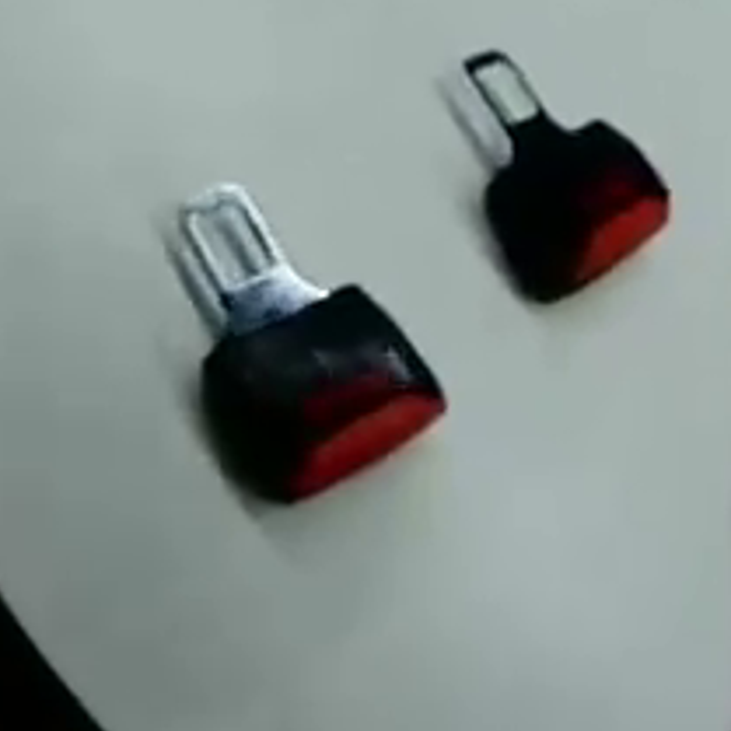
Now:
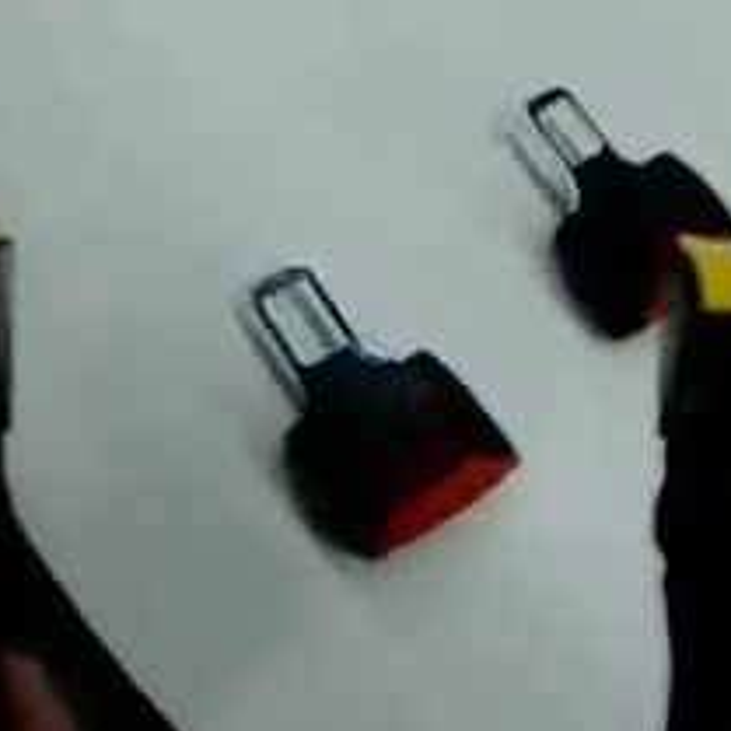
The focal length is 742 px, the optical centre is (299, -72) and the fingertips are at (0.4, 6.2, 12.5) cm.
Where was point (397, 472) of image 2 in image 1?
[319, 410]
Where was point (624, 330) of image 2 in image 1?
[553, 292]
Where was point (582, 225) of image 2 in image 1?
[513, 184]
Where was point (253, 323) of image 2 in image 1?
[176, 243]
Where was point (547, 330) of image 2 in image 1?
[475, 284]
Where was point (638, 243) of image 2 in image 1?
[570, 207]
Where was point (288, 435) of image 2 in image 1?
[205, 364]
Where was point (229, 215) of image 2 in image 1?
[157, 141]
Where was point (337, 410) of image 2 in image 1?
[258, 340]
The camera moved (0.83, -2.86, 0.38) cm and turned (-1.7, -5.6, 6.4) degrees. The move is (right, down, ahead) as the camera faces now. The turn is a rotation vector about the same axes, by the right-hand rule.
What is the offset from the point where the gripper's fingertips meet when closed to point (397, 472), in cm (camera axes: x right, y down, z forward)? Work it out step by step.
Same point in image 1: (319, 410)
Lens distortion: too large to triangulate
Depth ≈ 14.2 cm
Right of the camera ≈ 2.3 cm
Down from the camera ≈ 13.1 cm
From the fingertips = (right, down, depth) - fingertips = (2.3, 13.1, 14.2) - (0.4, 6.2, 12.5) = (1.9, 6.9, 1.7) cm
Would closing now pinch that exact spot? no
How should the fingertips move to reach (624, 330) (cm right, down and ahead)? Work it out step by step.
Same point in image 1: (553, 292)
Lens distortion: too large to triangulate
Depth ≈ 18.4 cm
Right of the camera ≈ 9.8 cm
Down from the camera ≈ 12.1 cm
From the fingertips = (right, down, depth) - fingertips = (9.8, 12.1, 18.4) - (0.4, 6.2, 12.5) = (9.4, 5.9, 5.9) cm
Would closing now pinch that exact spot? no
